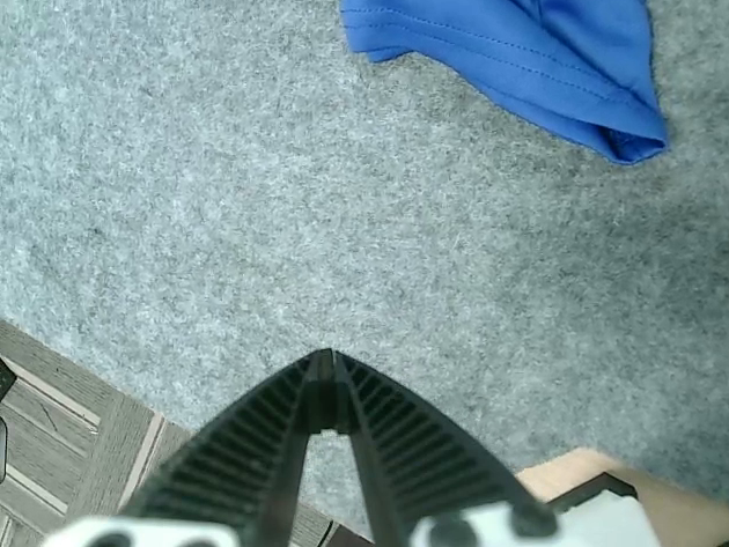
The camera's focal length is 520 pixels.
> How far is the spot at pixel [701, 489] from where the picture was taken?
21.4 cm
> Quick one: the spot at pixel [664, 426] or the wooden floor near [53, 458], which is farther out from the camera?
the wooden floor near [53, 458]
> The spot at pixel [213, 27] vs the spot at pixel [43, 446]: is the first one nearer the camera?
yep
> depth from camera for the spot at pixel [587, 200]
22.1 cm
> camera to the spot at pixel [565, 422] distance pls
22.7 cm
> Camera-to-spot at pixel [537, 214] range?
22.7 cm
